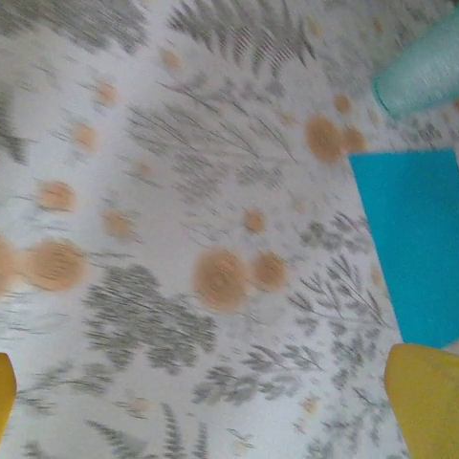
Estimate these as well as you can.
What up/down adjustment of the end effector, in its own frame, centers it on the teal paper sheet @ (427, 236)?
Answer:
0.099 metres down
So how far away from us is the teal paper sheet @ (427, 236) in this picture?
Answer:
0.377 metres
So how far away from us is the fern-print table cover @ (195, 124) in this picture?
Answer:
0.271 metres
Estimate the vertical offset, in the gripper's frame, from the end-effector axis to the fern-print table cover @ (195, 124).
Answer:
0.022 metres up
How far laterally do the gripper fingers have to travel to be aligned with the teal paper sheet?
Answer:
0.239 metres to the right
